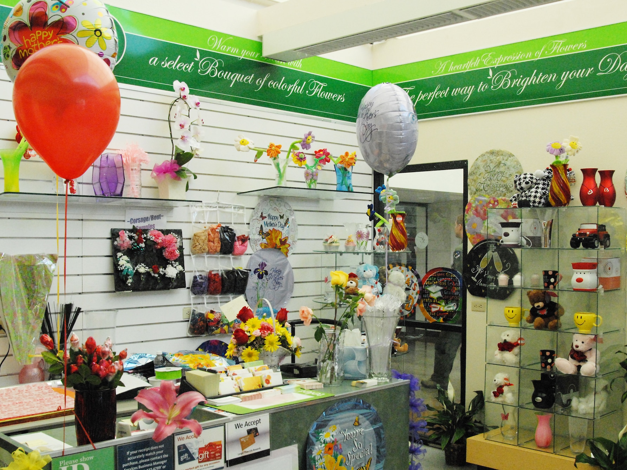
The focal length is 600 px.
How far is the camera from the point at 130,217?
13.6ft

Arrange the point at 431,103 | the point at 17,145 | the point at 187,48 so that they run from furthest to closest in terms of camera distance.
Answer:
the point at 431,103
the point at 187,48
the point at 17,145

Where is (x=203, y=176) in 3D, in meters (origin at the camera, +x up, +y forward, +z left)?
(0.44, 4.53, 0.82)

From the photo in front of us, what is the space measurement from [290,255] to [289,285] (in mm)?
258

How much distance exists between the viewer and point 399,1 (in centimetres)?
402

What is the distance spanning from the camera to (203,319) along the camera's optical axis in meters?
4.41

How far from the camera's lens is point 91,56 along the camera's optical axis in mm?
2134

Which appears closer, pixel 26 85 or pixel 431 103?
pixel 26 85

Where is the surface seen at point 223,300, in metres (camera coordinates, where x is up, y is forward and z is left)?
(-0.50, 4.60, 0.68)

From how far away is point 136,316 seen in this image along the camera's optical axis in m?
4.14

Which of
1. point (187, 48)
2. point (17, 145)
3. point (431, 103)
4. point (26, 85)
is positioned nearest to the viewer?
point (26, 85)

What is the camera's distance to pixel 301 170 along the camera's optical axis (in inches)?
206

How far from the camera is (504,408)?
14.6ft

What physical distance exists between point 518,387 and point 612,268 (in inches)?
41.5

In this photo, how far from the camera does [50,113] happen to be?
207 centimetres

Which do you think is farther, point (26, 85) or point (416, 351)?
point (416, 351)

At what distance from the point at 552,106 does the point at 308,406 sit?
3298mm

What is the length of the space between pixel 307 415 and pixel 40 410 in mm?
1061

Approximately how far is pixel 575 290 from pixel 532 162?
3.90ft

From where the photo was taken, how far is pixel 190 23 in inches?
175

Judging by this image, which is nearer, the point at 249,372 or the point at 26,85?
the point at 26,85

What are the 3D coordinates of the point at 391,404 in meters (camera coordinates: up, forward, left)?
(-0.83, 2.94, -0.38)

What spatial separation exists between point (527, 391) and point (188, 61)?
3.41 metres
